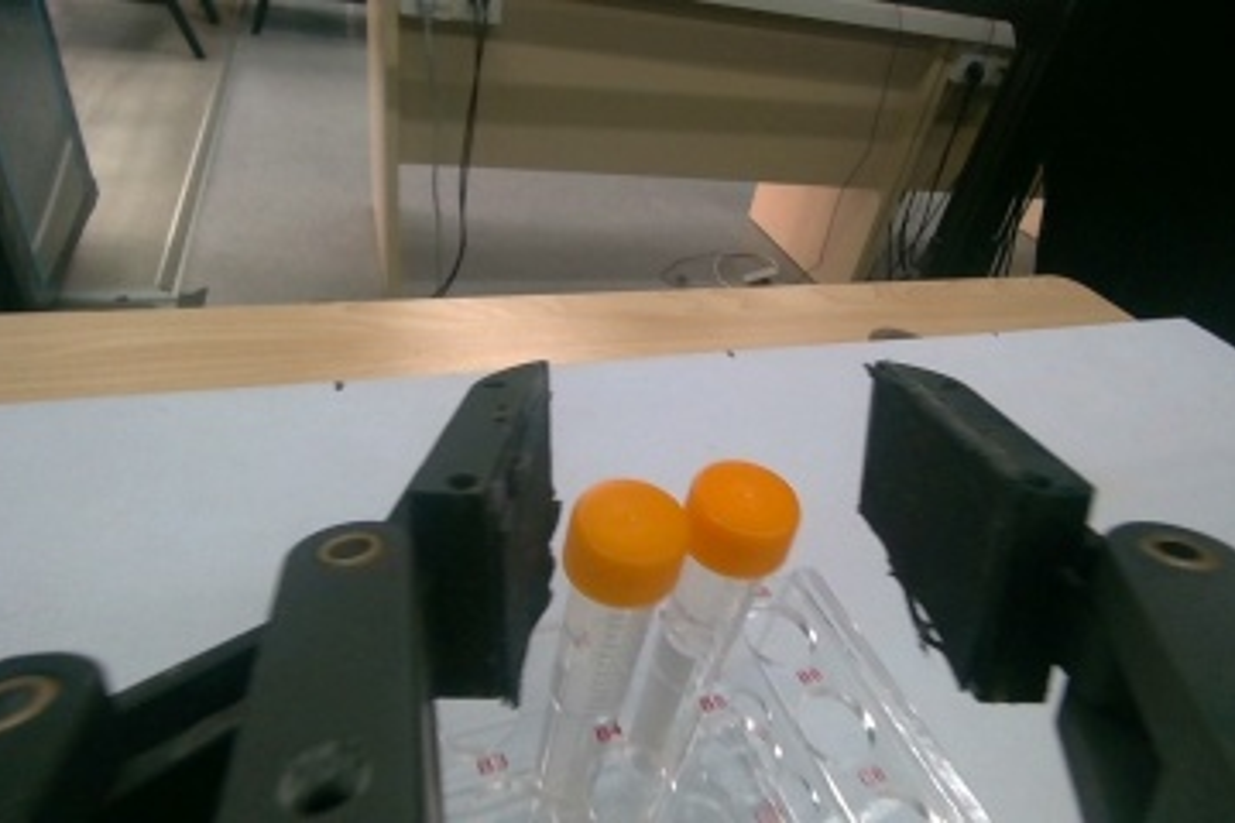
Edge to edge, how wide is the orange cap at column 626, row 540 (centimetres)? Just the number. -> 1.9
